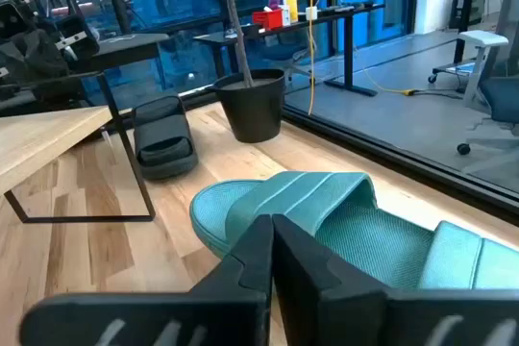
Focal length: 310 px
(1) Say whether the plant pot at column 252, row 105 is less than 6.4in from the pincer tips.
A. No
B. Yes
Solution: A
